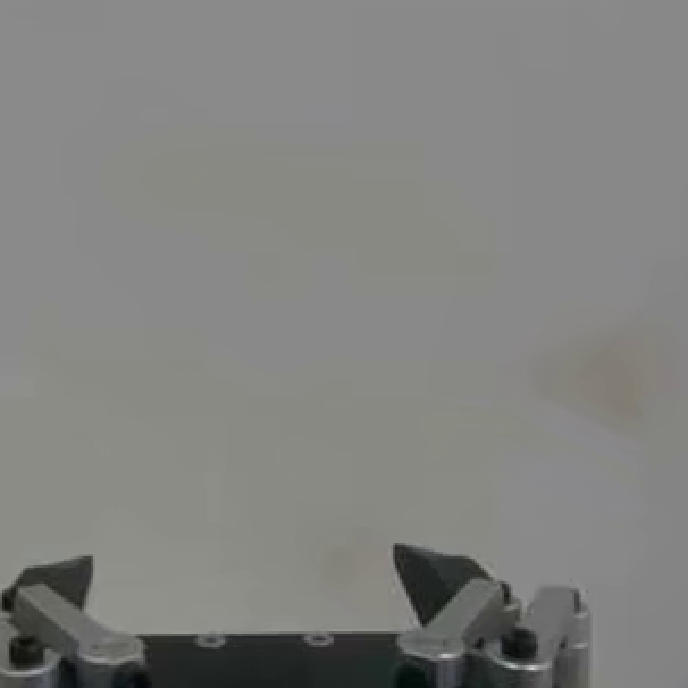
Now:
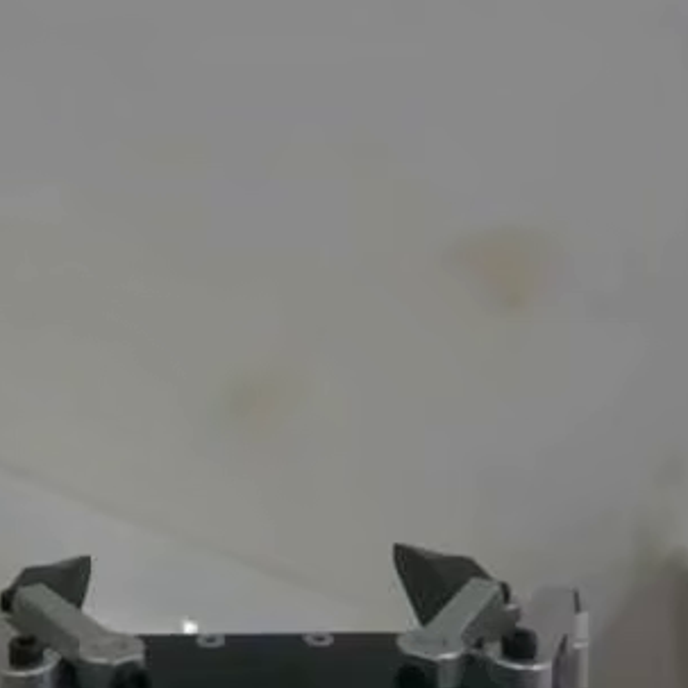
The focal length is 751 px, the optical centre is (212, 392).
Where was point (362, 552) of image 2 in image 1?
out of view
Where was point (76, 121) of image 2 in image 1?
[119, 299]
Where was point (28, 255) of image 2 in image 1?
[96, 435]
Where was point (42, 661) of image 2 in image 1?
on the gripper
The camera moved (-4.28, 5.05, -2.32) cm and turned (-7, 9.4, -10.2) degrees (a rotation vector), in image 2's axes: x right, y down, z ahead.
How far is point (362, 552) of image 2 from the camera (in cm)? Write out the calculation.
Same point in image 1: out of view, so can't triangulate
Estimated depth ≈ 68.0 cm
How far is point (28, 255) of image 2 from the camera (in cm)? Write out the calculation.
Same point in image 1: (96, 435)
Lens distortion: small
With the camera's turn undone = (96, 435) rotated by (7, -9.4, 10.2) degrees = (-32, 310)
Parallax in x = -32 - 28 = -60 px
Pixels from centre = -32 - 212 = -244 px
Depth = (focal length * move right - pixels from centre * move ahead) / parallax = (751 * (-4.28) - (-244) * (-2.32)) / (-60) = (-3214.28 - 566.08) / (-60) = -3780.36 / (-60) = 63.0 cm
